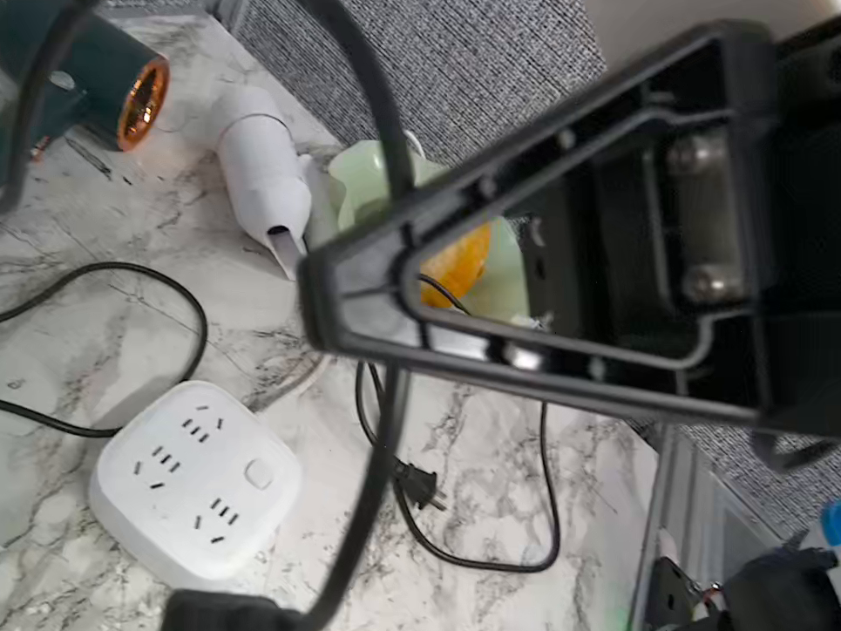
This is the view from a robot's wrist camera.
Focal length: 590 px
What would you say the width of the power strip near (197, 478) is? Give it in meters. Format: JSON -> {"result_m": 0.094}
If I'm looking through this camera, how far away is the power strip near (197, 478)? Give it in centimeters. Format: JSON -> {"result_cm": 31.8}
